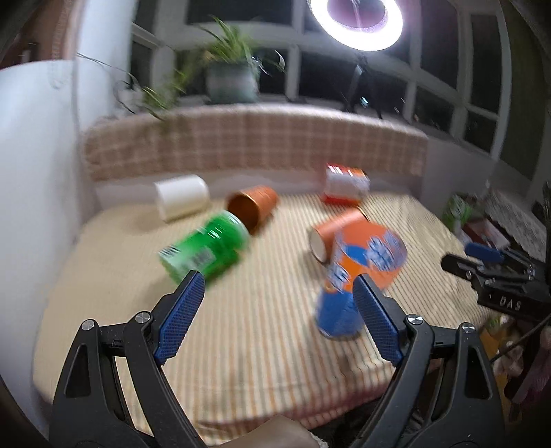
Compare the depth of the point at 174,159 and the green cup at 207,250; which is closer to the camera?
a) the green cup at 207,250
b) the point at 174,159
a) the green cup at 207,250

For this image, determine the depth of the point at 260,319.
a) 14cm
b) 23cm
b) 23cm

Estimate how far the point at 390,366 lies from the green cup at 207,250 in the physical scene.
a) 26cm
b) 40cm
a) 26cm

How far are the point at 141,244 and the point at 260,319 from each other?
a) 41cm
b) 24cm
b) 24cm

